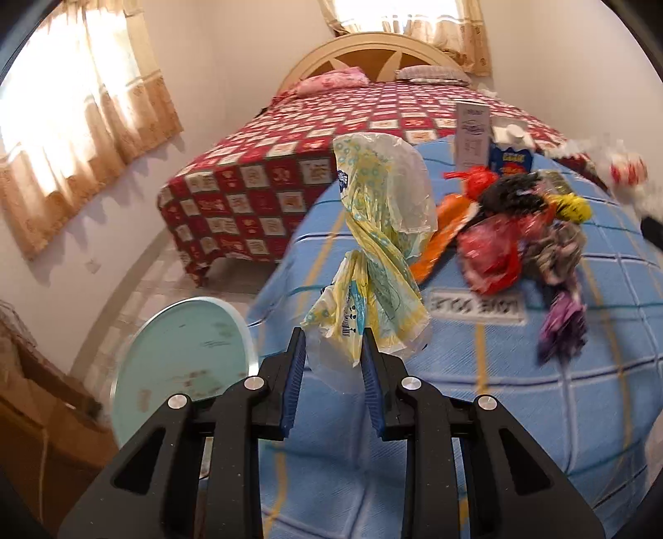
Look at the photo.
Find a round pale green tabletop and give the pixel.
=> [177, 365]
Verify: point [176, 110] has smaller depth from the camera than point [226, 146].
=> No
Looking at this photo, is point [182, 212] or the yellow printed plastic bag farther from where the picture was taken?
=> That's point [182, 212].
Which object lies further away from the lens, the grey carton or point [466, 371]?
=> The grey carton is deeper.
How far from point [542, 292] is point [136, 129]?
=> Estimated: 2118 millimeters.
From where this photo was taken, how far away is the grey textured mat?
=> I'd need a view that shows the grey textured mat, and this one doesn't.
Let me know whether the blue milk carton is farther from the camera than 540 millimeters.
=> No
